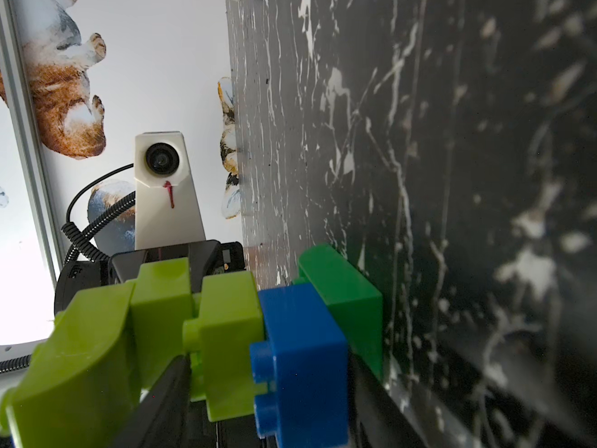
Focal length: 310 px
If this shot were printed on clear film and looked at from the front, would the square lime brick seen at [163, 308] appear on the right or left of the blue brick seen at [302, 413]? -> left
From the camera's view, which of left or right makes the statement 'the square lime brick seen at [163, 308] lies to the ___ of the blue brick seen at [302, 413]' untrue? -> right
